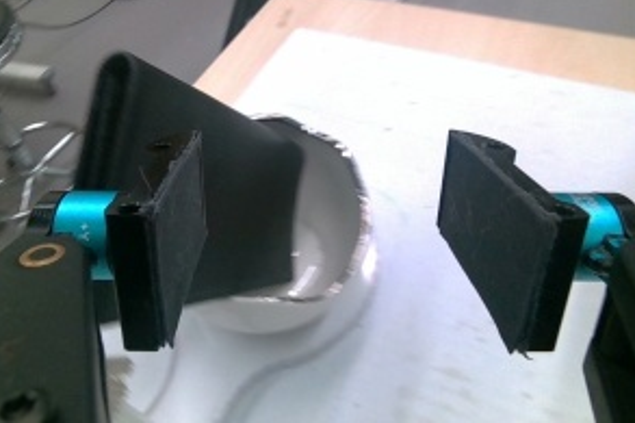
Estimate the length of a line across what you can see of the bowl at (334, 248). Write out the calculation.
True span ≈ 12.7 cm
Edges: (270, 332), (335, 139)
Apparent span = sqrt((335 - 270)^2 + (332 - 139)^2) = 204 px
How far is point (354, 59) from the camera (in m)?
0.50
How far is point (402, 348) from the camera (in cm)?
30.7
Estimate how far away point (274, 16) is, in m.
0.60
